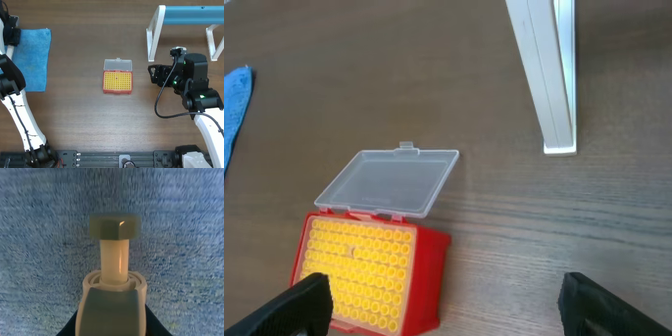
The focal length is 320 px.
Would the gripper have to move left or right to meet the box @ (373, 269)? left
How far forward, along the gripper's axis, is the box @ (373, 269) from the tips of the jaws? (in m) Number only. 0.120
